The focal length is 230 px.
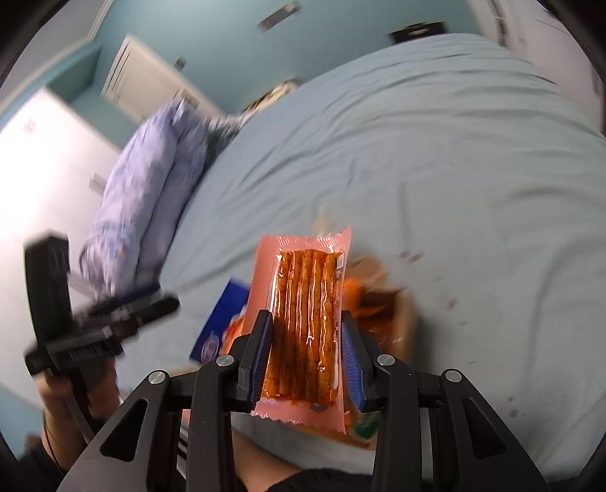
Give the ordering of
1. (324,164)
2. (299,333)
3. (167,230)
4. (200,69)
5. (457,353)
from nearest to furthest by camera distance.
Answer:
(299,333)
(457,353)
(324,164)
(167,230)
(200,69)

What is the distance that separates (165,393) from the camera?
55 mm

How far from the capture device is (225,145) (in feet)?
3.22

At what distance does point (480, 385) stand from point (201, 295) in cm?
46.2

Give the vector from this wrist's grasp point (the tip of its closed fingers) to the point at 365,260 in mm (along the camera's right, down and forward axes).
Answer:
(69, -25, 129)

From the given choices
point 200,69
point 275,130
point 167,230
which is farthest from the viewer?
point 200,69

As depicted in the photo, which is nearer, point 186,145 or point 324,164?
point 324,164

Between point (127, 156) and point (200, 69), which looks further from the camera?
point (200, 69)

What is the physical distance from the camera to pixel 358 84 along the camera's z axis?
1.785 feet

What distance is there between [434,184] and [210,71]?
7.114 ft

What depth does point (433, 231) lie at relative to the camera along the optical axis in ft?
0.75

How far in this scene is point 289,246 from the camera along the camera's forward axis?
5.56 inches

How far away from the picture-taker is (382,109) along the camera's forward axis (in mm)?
408

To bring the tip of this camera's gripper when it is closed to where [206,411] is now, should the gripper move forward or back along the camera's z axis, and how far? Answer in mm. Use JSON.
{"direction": "back", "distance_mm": 80}

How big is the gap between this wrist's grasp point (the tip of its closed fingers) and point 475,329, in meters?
0.16

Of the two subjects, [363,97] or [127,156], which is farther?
[127,156]

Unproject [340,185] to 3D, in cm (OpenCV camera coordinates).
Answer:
(6.0, -10.2, 36.1)

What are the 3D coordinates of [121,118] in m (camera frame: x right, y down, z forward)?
(-1.974, -1.442, 1.698)

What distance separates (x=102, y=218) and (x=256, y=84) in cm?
158.0

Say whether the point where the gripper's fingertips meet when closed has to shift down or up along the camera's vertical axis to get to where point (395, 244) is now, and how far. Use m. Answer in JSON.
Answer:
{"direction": "up", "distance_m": 0.043}

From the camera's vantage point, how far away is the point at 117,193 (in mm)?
762

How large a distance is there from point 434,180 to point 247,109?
1.89m

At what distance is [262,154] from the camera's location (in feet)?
2.05

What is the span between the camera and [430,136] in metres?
0.30

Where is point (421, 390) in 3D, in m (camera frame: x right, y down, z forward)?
(0.040, 0.047, 0.061)

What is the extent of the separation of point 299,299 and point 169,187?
963 mm

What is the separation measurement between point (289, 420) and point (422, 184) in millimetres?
290
